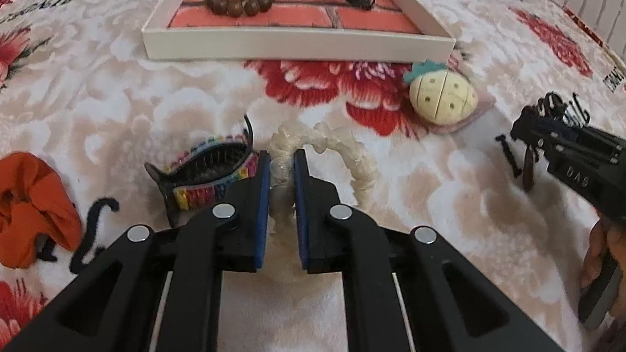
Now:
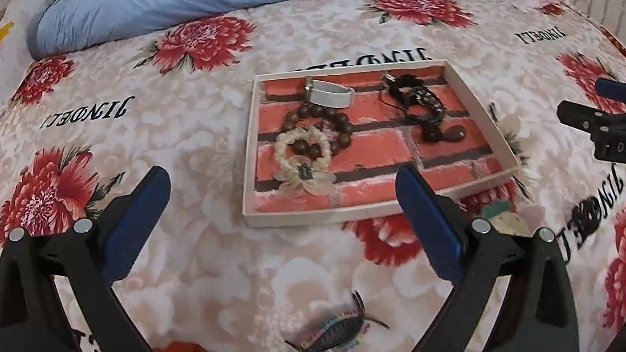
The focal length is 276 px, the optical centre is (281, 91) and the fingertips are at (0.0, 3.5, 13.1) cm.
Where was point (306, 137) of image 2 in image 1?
out of view
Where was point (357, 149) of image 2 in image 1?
[276, 14]
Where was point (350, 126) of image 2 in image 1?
out of view
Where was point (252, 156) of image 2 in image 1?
[169, 6]
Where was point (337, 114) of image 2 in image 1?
out of view
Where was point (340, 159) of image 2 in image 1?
[257, 17]
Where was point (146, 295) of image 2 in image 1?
[30, 126]
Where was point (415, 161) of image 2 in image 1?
[335, 27]
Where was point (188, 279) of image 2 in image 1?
[72, 104]
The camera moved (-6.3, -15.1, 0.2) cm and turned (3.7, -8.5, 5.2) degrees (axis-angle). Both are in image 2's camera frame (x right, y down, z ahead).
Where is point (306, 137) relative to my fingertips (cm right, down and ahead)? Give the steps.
In image 1: out of view, so can't triangulate
Estimated depth: about 32.9 cm
Right of the camera = (x - centre x) * depth / focal length = (306 - 281) * 32.9 / 276 = 3.0 cm
Down from the camera = (y - centre y) * depth / focal length = (137 - 91) * 32.9 / 276 = 5.5 cm
From the fingertips = (right, down, depth) - fingertips = (3.0, 5.5, 32.9) - (0.0, 3.5, 13.1) = (3.0, 2.0, 19.8) cm
Would the fingertips close on that exact spot? no
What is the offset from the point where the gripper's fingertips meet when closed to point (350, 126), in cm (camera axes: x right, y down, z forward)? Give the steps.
In image 1: out of view, so can't triangulate
Estimated depth: about 35.0 cm
Right of the camera: about 9.0 cm
Down from the camera: about 4.6 cm
From the fingertips = (right, down, depth) - fingertips = (9.0, 4.6, 35.0) - (0.0, 3.5, 13.1) = (9.0, 1.1, 21.9) cm
Would the fingertips close on that exact spot? no
